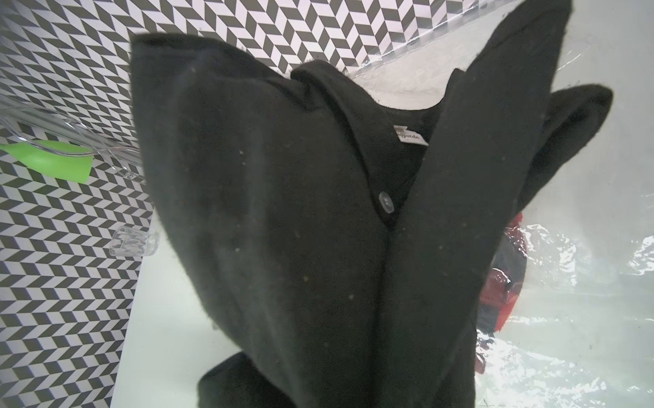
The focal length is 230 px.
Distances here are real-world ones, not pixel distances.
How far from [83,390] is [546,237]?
3.331 feet

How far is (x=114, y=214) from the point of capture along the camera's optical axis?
2.159ft

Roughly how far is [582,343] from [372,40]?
18.60 inches

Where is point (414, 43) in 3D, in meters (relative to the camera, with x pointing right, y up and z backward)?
(0.152, 0.269, -0.407)

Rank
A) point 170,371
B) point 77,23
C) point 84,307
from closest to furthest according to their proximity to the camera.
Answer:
point 77,23
point 170,371
point 84,307

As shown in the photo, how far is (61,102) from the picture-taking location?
0.531 m

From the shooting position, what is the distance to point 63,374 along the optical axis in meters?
0.554

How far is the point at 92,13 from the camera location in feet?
1.211

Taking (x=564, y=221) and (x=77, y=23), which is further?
(x=77, y=23)

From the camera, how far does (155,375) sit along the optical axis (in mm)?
502

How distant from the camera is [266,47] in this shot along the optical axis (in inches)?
16.57

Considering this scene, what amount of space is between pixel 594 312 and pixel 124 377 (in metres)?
0.865

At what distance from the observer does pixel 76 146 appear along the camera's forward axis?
59.8 cm

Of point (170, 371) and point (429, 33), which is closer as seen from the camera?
point (429, 33)

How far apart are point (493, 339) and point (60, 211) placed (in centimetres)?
90.9

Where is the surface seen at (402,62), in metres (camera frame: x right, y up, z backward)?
(0.133, 0.245, -0.420)

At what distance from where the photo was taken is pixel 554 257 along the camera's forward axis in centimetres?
24.7

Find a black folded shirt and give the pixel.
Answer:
(317, 230)
